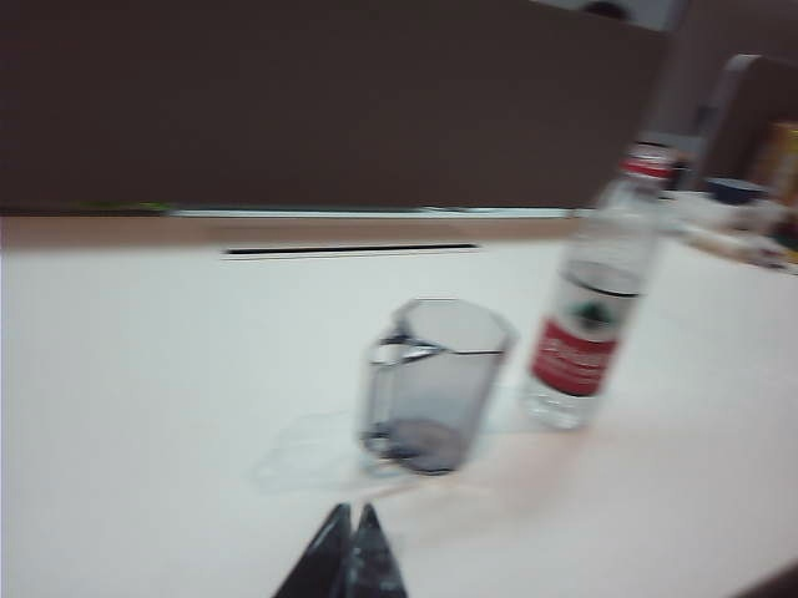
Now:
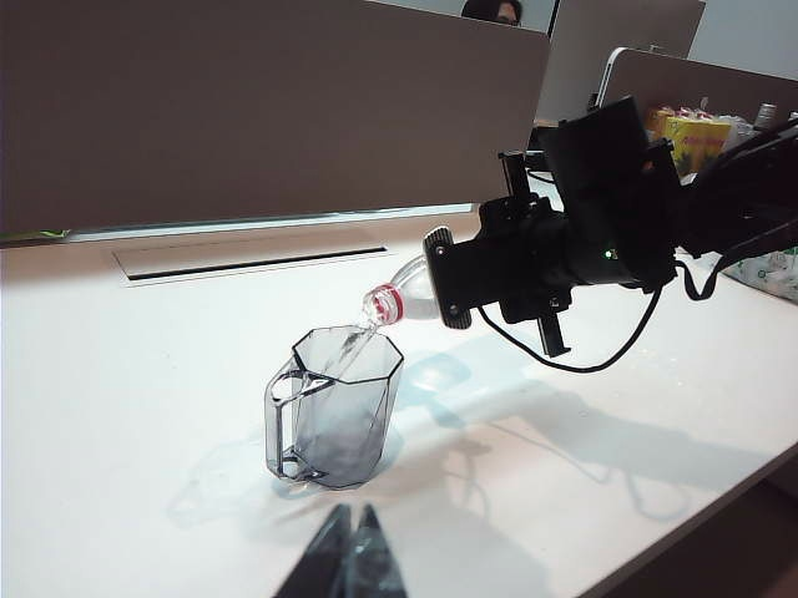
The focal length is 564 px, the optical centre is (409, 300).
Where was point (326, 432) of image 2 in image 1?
[420, 410]
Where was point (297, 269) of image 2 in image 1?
[386, 257]
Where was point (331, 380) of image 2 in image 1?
[437, 349]
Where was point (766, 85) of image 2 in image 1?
out of view
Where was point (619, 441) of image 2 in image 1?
[741, 463]
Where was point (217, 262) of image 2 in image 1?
[312, 244]
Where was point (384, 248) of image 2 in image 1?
[471, 245]
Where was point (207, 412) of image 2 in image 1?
[294, 383]
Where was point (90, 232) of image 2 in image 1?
[191, 208]
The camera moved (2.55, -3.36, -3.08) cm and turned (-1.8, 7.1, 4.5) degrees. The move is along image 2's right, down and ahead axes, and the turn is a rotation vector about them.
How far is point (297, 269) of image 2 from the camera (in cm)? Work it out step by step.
Same point in image 1: (386, 257)
Lens distortion: small
Corrected for the turn = (386, 257) rotated by (1.8, -7.1, -4.5) degrees = (311, 243)
Parallax in y = 243 − 269 = -26 px
Pixels from centre = 243 − 300 = -57 px
Depth = (focal length × move down − pixels from centre × move ahead) ÷ parallax = (564 × (-3.36) − (-57) × (-3.08)) ÷ (-26) = (-1895.04 − 175.56) ÷ (-26) = -2070.6 ÷ (-26) = 79.6 cm
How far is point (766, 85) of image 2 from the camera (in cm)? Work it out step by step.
Same point in image 1: out of view, so can't triangulate
Depth by eye ≈ 155.6 cm
